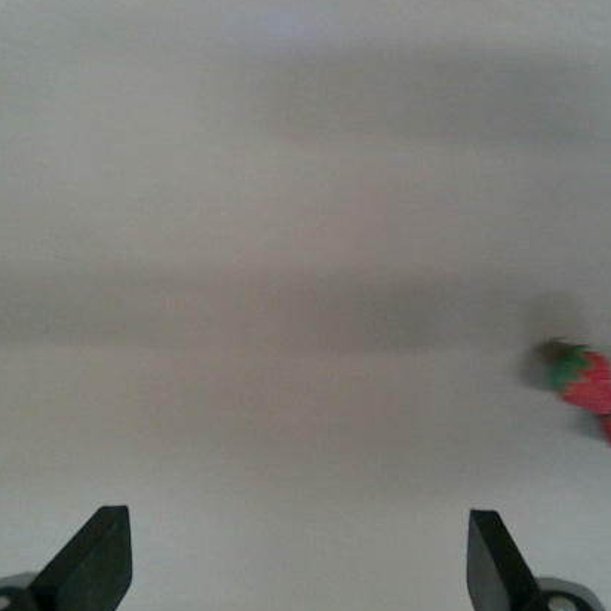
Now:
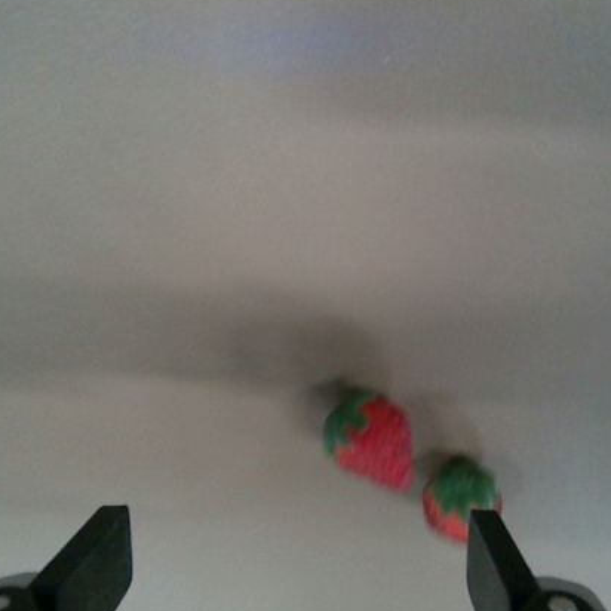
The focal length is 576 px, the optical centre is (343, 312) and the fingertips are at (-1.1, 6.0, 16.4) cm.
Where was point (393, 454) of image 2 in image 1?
[608, 385]
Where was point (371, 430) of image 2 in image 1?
[595, 369]
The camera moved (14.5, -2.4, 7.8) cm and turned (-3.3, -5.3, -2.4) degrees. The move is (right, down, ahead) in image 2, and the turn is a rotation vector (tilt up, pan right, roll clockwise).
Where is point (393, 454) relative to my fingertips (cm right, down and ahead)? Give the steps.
In image 1: (608, 385)
Lens distortion: small
Without the rotation = (608, 385) rotated by (3.3, 5.3, 2.4) degrees = (671, 367)
Disparity in x = 671 − 393 = 278 px
Pixels from centre = 671 − 343 = 328 px
Depth = (focal length × move right − pixels from centre × move ahead) / disparity = (576 × 14.5 − 328 × 7.8) / 278 = (8352 − 2558.4) / 278 = 5793.6 / 278 = 20.8 cm
Right of the camera = (x − centre x) × depth / focal length = (393 − 343) × 20.8 / 576 = 1.8 cm
Down from the camera = (y − centre y) × depth / focal length = (454 − 312) × 20.8 / 576 = 5.1 cm
From the fingertips = (right, down, depth) − fingertips = (1.8, 5.1, 20.8) − (-1.1, 6.0, 16.4) = (2.9, -0.9, 4.4) cm
Between the fingers? no
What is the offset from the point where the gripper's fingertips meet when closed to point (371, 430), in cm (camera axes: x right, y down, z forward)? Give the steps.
In image 1: (595, 369)
Lens distortion: small
Without the rotation = (595, 369) rotated by (3.3, 5.3, 2.4) degrees = (658, 350)
Disparity in x = 658 − 371 = 287 px
Pixels from centre = 658 − 343 = 315 px
Depth = (focal length × move right − pixels from centre × move ahead) / disparity = (576 × 14.5 − 315 × 7.8) / 287 = (8352 − 2457) / 287 = 5895 / 287 = 20.5 cm
Right of the camera = (x − centre x) × depth / focal length = (371 − 343) × 20.5 / 576 = 1.0 cm
Down from the camera = (y − centre y) × depth / focal length = (430 − 312) × 20.5 / 576 = 4.2 cm
From the fingertips = (right, down, depth) − fingertips = (1.0, 4.2, 20.5) − (-1.1, 6.0, 16.4) = (2.1, -1.8, 4.1) cm
Between the fingers? no
